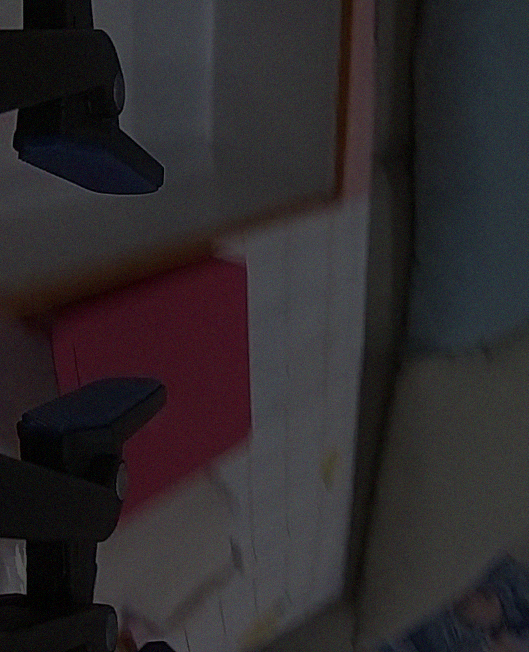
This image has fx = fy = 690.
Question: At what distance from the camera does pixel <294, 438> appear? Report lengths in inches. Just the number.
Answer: 25.3

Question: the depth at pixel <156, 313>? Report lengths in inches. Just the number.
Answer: 12.2

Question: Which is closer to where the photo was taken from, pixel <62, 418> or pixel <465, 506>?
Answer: pixel <62, 418>

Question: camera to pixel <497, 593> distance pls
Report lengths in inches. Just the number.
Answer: 39.8

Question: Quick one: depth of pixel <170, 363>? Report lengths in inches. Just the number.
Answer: 12.8

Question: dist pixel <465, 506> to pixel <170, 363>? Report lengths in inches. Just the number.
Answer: 22.6

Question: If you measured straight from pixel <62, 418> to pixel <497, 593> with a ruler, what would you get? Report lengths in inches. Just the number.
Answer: 42.3

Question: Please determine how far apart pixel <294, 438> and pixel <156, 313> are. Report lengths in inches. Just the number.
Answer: 14.1

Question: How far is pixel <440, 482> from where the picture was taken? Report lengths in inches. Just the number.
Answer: 28.9

